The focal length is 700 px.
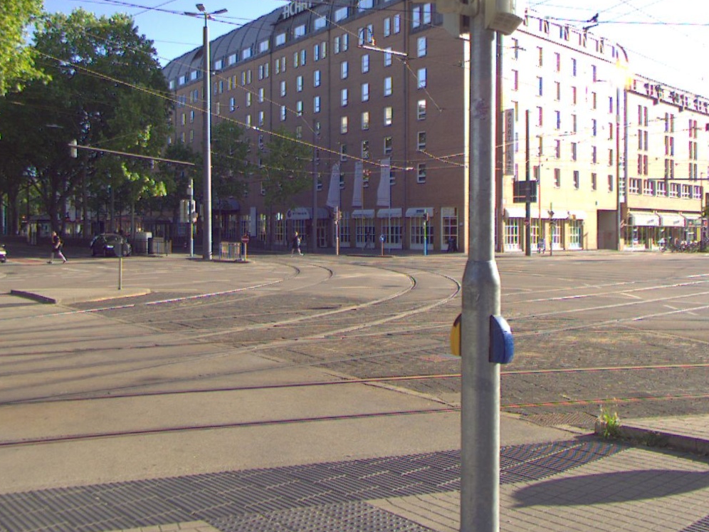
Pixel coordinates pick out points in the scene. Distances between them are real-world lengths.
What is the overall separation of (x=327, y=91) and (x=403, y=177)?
49.0ft

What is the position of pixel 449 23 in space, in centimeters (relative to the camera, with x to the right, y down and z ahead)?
(40, -99, 298)

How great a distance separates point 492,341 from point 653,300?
26.3 feet

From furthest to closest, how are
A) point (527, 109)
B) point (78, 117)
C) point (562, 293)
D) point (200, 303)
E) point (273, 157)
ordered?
point (527, 109) > point (78, 117) > point (273, 157) > point (562, 293) > point (200, 303)

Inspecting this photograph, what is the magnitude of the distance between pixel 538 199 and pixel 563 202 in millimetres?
4881

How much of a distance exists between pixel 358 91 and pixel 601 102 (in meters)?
27.8

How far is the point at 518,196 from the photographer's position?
66.8 meters

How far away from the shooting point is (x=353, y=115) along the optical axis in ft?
232

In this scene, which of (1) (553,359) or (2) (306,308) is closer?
(1) (553,359)

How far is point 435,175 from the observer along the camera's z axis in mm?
62524

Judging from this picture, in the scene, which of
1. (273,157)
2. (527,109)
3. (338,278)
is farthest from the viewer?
(527,109)

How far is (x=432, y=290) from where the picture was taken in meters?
18.6

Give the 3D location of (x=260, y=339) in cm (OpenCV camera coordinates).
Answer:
(-141, 105, 1045)

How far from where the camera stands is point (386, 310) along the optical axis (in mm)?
14401

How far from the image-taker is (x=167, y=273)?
23.8 m

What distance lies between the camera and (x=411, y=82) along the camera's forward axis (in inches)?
2533

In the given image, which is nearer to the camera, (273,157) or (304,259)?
(304,259)

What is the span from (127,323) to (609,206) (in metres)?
77.3

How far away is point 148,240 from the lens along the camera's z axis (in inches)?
1809

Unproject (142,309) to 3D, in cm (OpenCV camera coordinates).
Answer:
(-420, 83, 1358)

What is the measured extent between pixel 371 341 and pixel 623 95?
264 ft

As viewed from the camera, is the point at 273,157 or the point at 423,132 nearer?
the point at 273,157

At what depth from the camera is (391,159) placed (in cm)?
6661
